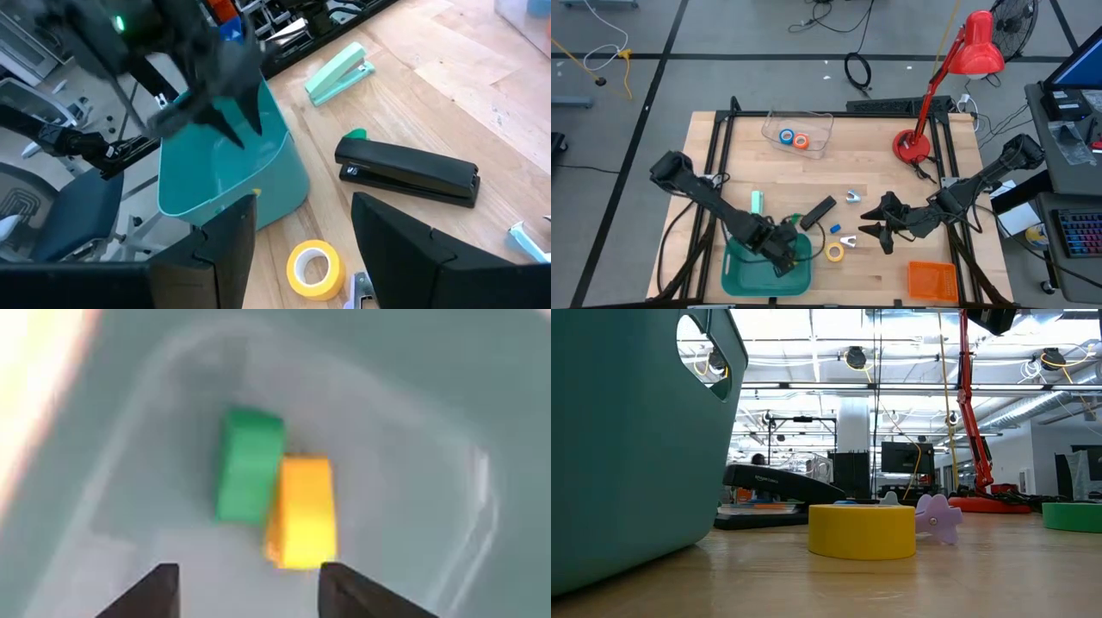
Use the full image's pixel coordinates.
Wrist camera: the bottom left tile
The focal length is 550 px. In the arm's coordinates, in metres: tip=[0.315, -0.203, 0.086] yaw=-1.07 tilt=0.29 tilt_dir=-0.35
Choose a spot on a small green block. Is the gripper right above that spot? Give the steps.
Small green block: at (246, 465)
Where the gripper would land: (169, 499)
Gap right in the picture ≈ 0.022 m
Gap up in the picture ≈ 0.014 m
Picture right, in the arm's axes = (cos(yaw), sin(yaw)) = (cos(-1.07), sin(-1.07)) = (0.480, -0.877)
Picture up, in the arm's axes = (-sin(yaw), cos(yaw)) = (0.877, 0.480)
Move = gap right * picture right + gap up * picture up = 0.022 * (0.480, -0.877) + 0.014 * (0.877, 0.480) = (0.023, -0.013) m
Target = tip + move = (0.315, -0.203) + (0.023, -0.013) = (0.338, -0.216) m
Distance to move = sqrt(0.023^2 + (-0.013)^2) = 0.026 m
Lined up (within 0.02 m)? 0.026 >= 0.02, so no
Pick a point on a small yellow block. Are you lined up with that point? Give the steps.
Small yellow block: at (302, 511)
Where the gripper would land: (169, 499)
Gap right in the picture ≈ 0.038 m
Gap up in the picture ≈ -0.001 m
Picture right, in the arm's axes = (cos(yaw), sin(yaw)) = (cos(-1.07), sin(-1.07)) = (0.480, -0.877)
Picture up, in the arm's axes = (-sin(yaw), cos(yaw)) = (0.877, 0.480)
Move = gap right * picture right + gap up * picture up = 0.038 * (0.480, -0.877) + (-0.001) * (0.877, 0.480) = (0.017, -0.034) m
Target = tip + move = (0.315, -0.203) + (0.017, -0.034) = (0.332, -0.237) m
Distance to move = sqrt(0.017^2 + (-0.034)^2) = 0.038 m
Lined up (within 0.02 m)? 0.038 >= 0.02, so no
